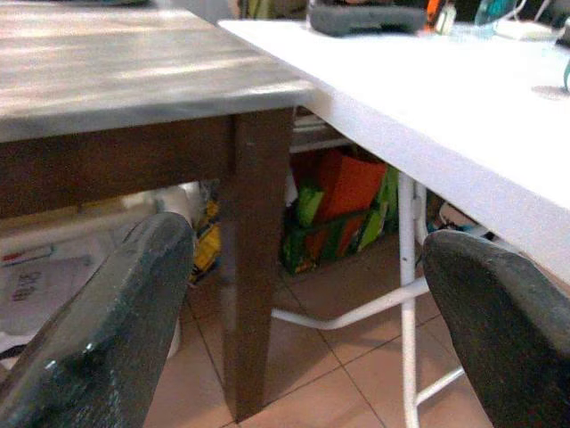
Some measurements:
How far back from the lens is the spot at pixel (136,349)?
6.5cm
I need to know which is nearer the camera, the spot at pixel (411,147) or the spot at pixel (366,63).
the spot at pixel (411,147)
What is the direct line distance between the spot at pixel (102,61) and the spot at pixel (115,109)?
10.9cm
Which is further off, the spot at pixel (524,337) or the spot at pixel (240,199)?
the spot at pixel (240,199)
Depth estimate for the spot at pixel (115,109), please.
24.4cm
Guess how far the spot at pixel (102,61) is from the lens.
31.9cm
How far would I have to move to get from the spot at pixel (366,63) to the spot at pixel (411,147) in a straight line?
17.7cm
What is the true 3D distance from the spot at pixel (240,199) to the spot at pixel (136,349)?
30.7cm
